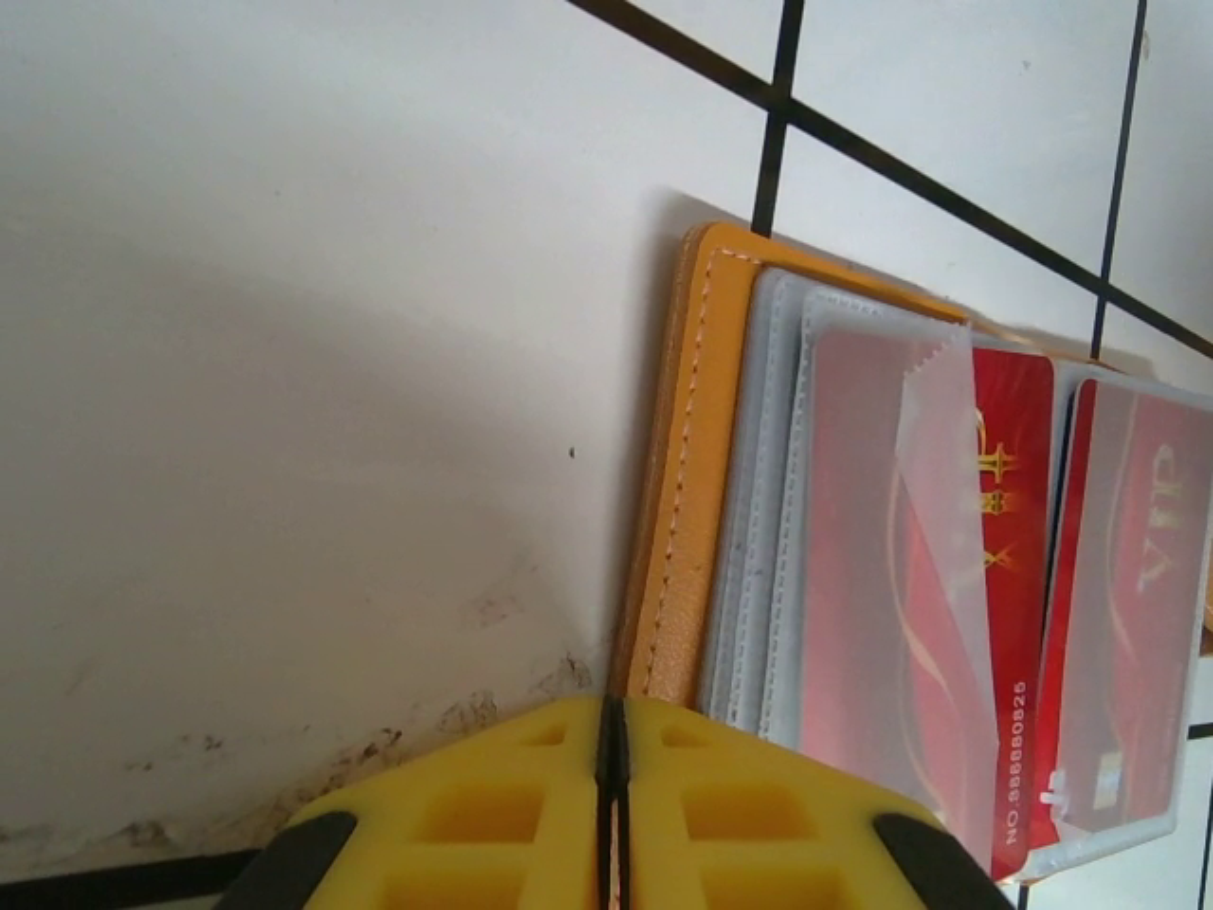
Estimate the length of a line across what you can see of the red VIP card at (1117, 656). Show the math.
Actual span ≈ 8.4 cm
Endpoints: (1097, 831), (1149, 396)
Apparent span = sqrt((1149 - 1097)^2 + (831 - 396)^2) = 438 px
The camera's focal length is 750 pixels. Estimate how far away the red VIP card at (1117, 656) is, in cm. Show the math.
Depth = focal length * actual span / apparent span = 750 * 8.4 / 438 = 14.4 cm
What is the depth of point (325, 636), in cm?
7.7
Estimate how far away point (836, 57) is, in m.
0.112
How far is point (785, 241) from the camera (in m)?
0.108
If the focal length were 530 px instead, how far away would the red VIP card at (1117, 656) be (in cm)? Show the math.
Depth = focal length * actual span / apparent span = 530 * 8.4 / 438 = 10.2 cm
